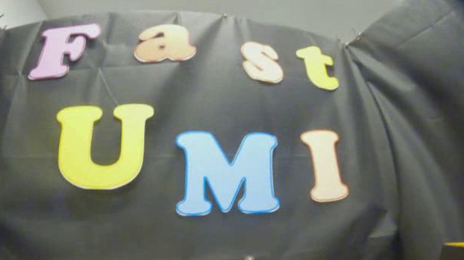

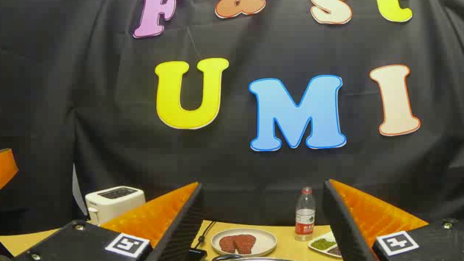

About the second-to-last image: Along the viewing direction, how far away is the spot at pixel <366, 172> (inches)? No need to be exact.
about 40 in

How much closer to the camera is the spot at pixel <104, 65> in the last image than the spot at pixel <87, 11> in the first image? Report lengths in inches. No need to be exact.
39 in

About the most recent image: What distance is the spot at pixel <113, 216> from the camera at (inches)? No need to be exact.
about 24 in

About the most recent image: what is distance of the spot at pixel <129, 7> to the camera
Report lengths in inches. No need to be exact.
about 40 in

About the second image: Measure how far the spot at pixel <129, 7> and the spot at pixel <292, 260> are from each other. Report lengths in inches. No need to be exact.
about 56 in

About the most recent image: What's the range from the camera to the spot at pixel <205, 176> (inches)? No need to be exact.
about 36 in

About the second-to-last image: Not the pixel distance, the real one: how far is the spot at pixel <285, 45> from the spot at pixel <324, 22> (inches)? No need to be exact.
about 65 in

